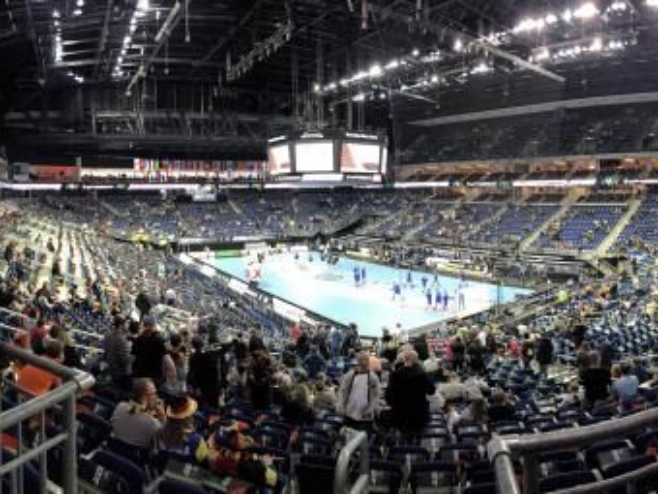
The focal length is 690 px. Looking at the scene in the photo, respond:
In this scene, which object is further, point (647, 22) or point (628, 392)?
point (647, 22)

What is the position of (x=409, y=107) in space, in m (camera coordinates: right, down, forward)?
(8.20, -14.15, 69.25)

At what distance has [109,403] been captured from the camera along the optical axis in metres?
6.54

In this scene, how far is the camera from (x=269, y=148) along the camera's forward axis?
3137 cm

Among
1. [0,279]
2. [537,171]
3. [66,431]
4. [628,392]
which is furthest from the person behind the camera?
[537,171]

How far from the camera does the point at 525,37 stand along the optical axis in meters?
34.0

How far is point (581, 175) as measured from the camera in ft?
170

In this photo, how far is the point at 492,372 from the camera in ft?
43.9

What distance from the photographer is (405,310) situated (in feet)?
104

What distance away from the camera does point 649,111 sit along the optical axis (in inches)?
1946

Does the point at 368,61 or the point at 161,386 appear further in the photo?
the point at 368,61

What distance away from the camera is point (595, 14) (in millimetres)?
26393

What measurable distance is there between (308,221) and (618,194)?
27.6 meters

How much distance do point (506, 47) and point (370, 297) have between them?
1614 cm

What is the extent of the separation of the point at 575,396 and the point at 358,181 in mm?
21275

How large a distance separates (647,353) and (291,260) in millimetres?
39398

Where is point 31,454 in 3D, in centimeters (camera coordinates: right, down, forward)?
(-103, 72, 248)

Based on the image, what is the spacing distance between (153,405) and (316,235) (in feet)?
184

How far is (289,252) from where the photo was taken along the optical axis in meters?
57.0

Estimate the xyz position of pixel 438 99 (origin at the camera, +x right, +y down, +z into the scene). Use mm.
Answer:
(10311, -13826, 63867)

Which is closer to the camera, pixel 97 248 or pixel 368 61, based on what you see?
pixel 97 248

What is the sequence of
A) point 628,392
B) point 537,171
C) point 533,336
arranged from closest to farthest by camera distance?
point 628,392 < point 533,336 < point 537,171

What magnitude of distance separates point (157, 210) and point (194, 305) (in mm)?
40321
